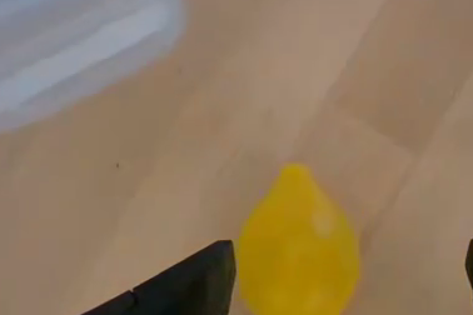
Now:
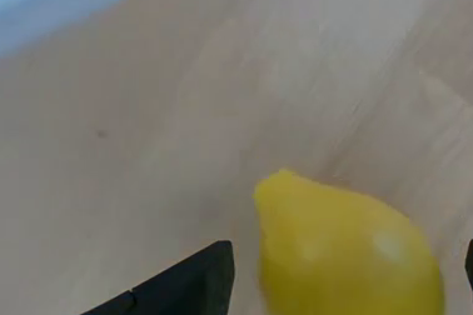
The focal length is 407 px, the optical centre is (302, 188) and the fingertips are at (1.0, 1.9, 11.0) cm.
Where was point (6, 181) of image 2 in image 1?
[45, 206]
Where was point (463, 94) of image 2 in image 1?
[374, 126]
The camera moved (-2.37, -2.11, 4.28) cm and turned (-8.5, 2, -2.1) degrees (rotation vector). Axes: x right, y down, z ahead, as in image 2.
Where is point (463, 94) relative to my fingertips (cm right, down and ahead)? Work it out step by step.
Same point in image 1: (374, 126)
Lens distortion: small
Without the rotation = (374, 126) rotated by (8.5, -2, 2.1) degrees = (365, 65)
Shift in x = 365 - 463 = -98 px
Pixels from centre = 365 - 302 = 63 px
Depth = (focal length * move right - pixels from centre * move ahead) / shift = (407 * (-2.37) - 63 * 4.28) / (-98) = (-964.59 - 269.64) / (-98) = -1234.23 / (-98) = 12.6 cm
Right of the camera = (x - centre x) * depth / focal length = (463 - 302) * 12.6 / 407 = 5.0 cm
Down from the camera = (y - centre y) * depth / focal length = (94 - 188) * 12.6 / 407 = -2.9 cm
From the fingertips = (right, down, depth) - fingertips = (5.0, -2.9, 12.6) - (1.0, 1.9, 11.0) = (4.0, -4.8, 1.6) cm
Is that point where the fingertips would close? no
